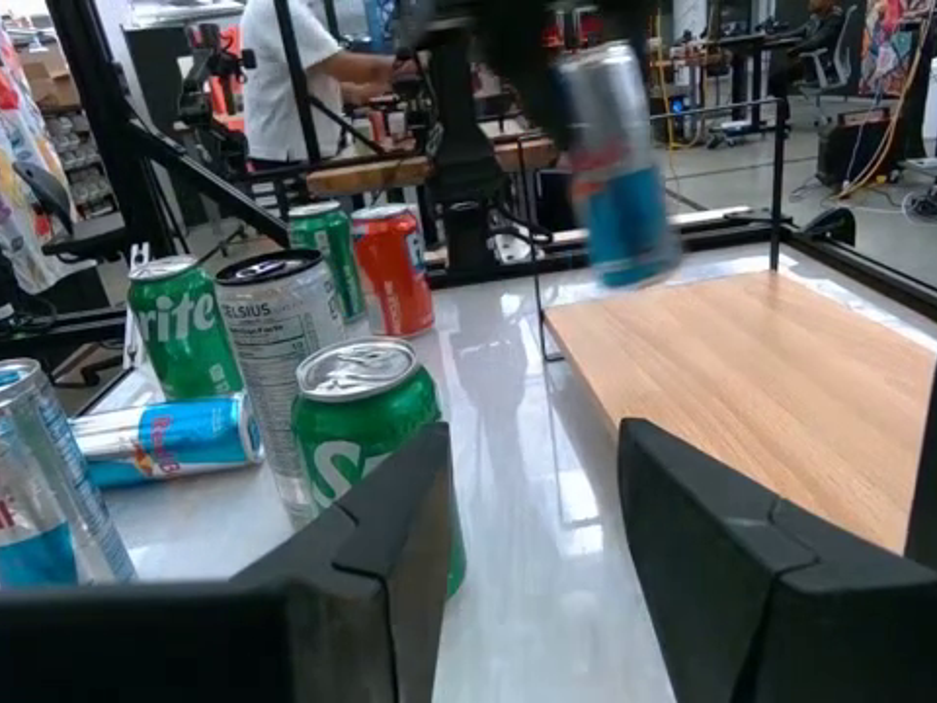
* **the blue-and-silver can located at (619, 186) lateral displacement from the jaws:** 2.8 inches right.
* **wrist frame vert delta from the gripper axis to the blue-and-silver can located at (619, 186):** 0.7 inches up.
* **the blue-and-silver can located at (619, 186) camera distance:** 14.2 inches.
